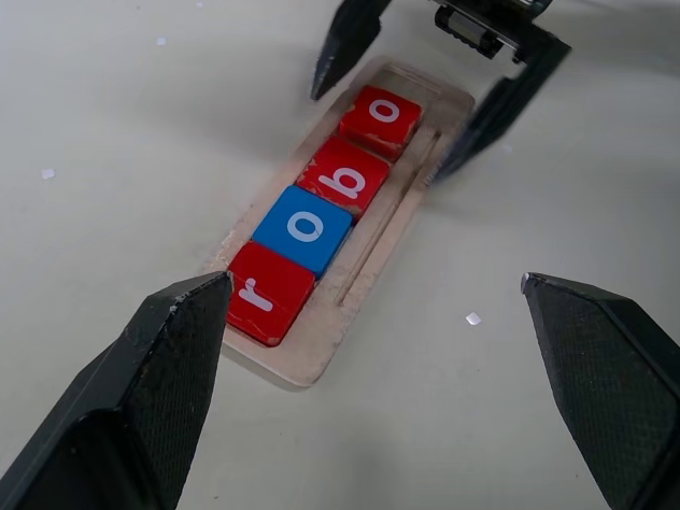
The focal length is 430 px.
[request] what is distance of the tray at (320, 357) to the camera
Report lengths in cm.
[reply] 15.4 centimeters
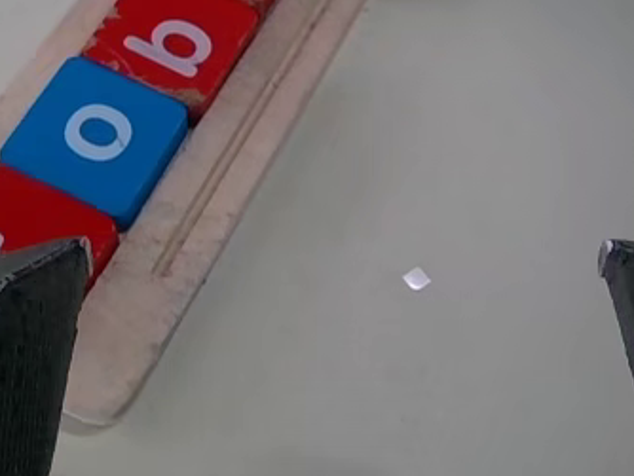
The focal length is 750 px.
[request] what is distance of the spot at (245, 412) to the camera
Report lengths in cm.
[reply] 15.1 centimeters
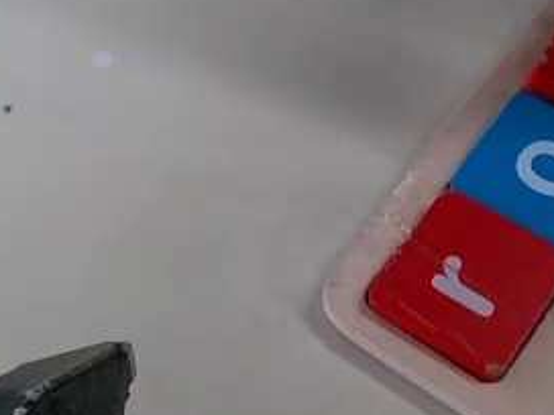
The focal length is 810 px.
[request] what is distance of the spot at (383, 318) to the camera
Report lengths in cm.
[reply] 16.0 centimeters
